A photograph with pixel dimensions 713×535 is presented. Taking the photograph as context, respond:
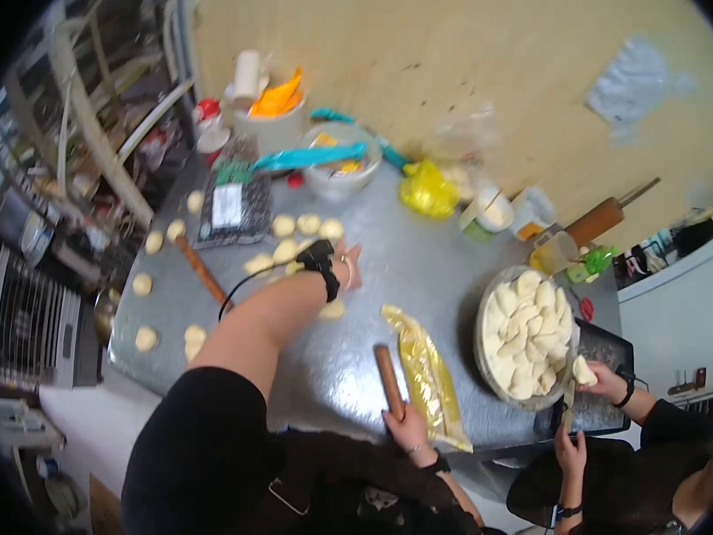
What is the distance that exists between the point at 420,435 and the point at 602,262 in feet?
2.588

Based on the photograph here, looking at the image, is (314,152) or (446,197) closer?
(314,152)

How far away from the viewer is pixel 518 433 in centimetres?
54.8

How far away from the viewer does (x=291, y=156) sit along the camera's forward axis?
1.958 ft

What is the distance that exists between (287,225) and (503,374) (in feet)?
2.167

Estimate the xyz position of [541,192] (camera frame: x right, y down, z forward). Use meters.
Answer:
(0.625, -0.257, 0.757)

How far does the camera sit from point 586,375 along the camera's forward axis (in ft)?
1.352

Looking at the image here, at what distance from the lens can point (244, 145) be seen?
0.548m

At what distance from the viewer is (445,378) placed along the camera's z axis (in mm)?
549

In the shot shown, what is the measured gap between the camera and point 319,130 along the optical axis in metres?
0.694

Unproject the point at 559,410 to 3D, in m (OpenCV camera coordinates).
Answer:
(0.585, 0.421, 0.558)

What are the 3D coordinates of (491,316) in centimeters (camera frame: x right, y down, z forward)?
(32.7, 12.1, 60.7)

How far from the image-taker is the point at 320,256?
1.442 ft

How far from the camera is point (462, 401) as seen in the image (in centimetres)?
57.2

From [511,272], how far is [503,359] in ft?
0.750

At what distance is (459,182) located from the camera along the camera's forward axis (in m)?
0.772

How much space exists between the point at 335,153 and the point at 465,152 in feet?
1.194

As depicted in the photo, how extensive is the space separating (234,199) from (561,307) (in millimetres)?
854

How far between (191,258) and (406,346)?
533mm
